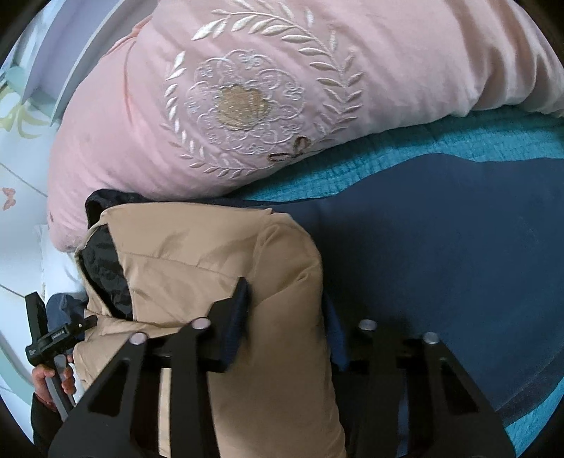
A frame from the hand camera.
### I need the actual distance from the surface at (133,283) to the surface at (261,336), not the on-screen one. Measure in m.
0.135

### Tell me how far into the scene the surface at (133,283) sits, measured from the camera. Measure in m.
0.151

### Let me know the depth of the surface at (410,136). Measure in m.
0.143

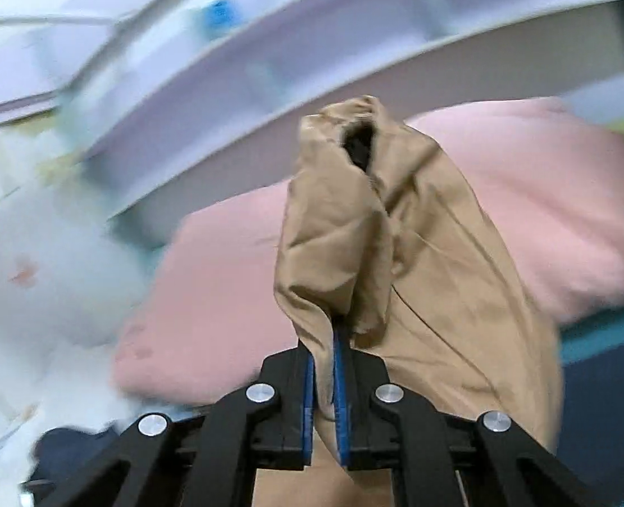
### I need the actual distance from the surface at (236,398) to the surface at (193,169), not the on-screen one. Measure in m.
1.037

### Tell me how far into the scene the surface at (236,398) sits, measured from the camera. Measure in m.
0.077

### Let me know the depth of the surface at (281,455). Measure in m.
0.066

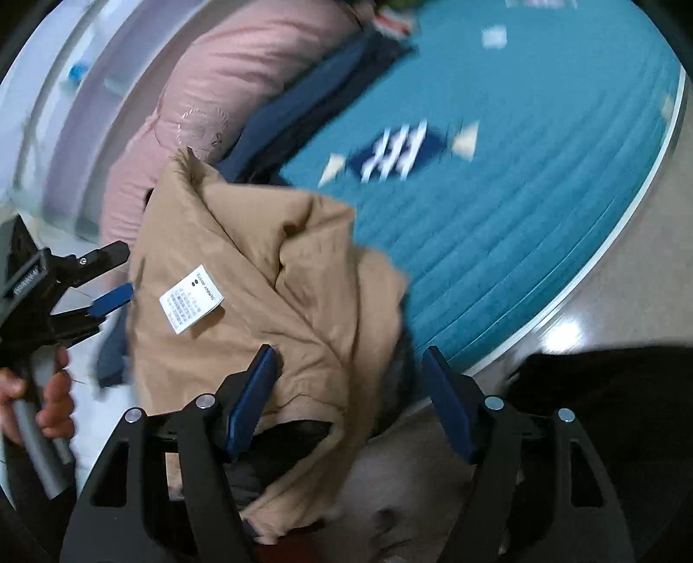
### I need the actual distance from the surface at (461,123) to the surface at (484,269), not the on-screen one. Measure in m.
0.145

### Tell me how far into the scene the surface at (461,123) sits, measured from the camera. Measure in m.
0.203

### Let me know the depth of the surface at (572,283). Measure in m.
0.145

